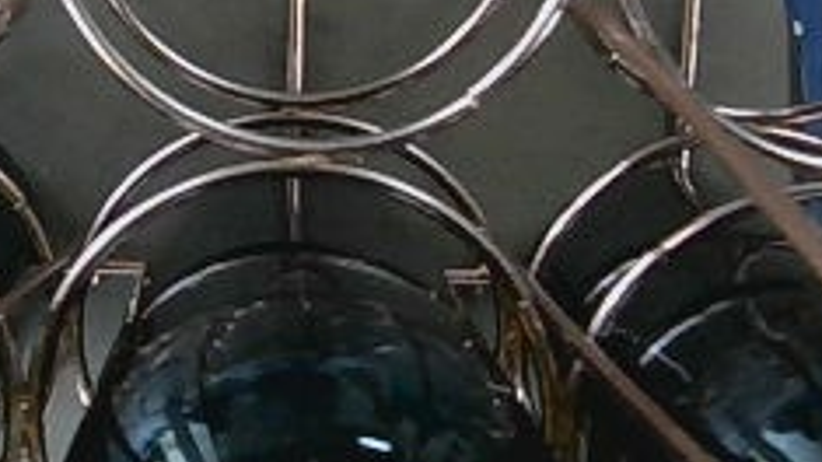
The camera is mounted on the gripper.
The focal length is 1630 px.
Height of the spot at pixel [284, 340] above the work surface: 15.3 centimetres
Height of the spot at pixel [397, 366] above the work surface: 15.8 centimetres
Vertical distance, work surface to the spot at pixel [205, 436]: 16.5 centimetres
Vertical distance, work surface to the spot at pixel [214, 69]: 0.0 centimetres
